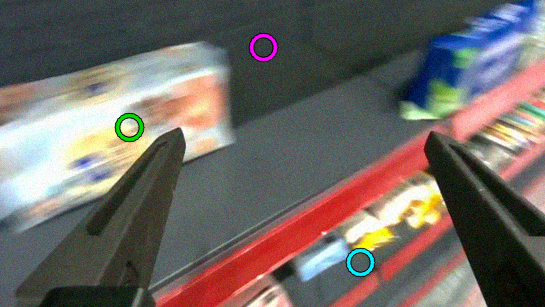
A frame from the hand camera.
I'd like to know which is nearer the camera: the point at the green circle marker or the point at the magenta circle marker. the point at the green circle marker
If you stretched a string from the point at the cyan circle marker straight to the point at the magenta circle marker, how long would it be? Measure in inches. 19.3 inches
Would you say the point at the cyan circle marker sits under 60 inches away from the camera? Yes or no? yes
